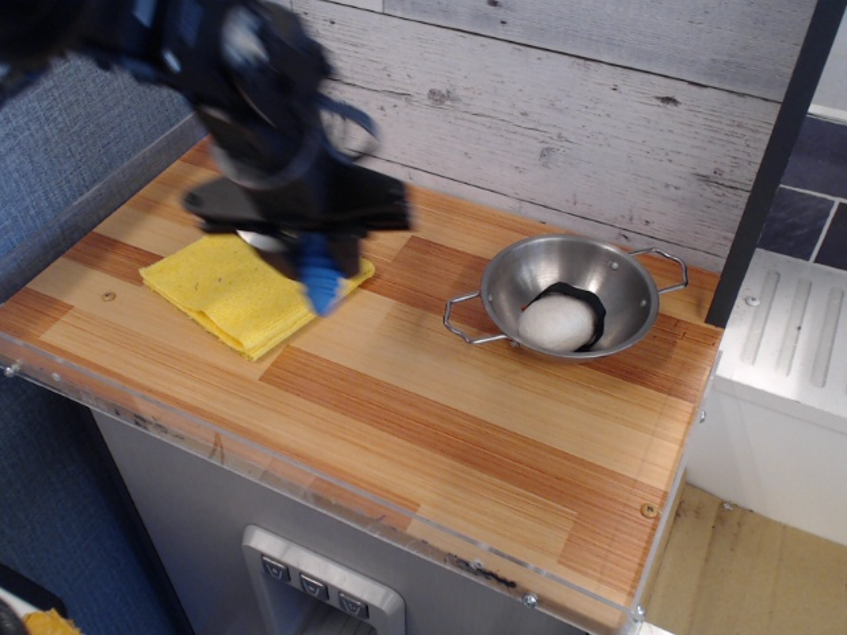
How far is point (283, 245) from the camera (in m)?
0.390
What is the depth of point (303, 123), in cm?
29.5
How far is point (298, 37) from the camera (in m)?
0.286
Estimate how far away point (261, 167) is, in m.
0.307
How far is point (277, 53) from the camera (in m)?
0.260
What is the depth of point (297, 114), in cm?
28.7
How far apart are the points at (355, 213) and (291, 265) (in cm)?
6.0
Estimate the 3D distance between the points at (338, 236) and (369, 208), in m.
0.023
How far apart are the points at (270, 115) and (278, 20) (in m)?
0.042
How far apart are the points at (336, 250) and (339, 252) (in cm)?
0.2
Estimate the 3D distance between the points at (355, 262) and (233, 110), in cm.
12.6
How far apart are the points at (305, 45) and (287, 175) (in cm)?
4.8
